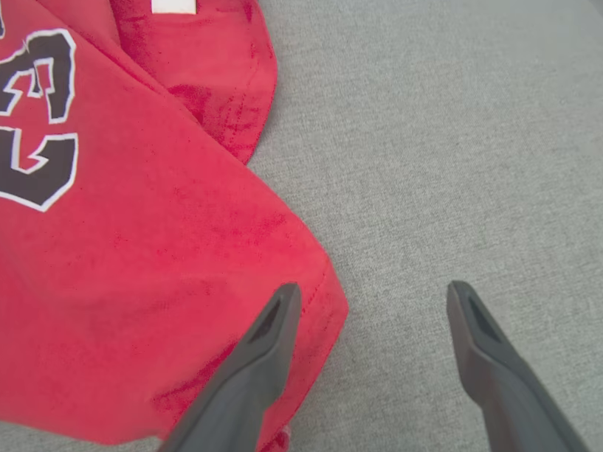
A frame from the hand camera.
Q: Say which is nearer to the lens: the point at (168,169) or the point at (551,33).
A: Pretty sure it's the point at (168,169).
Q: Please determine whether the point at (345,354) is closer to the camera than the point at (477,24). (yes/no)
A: yes
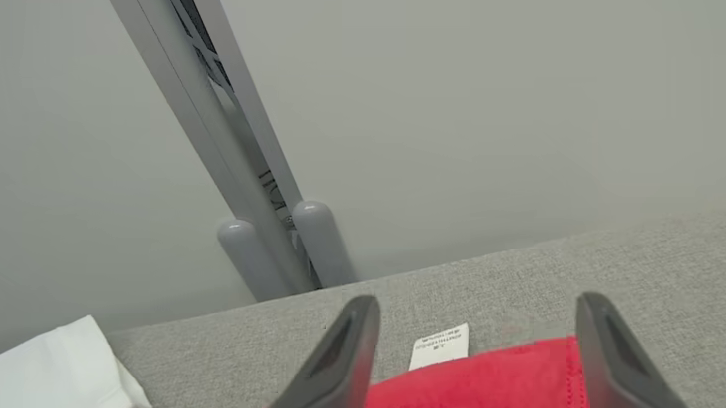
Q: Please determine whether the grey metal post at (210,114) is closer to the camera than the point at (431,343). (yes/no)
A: no
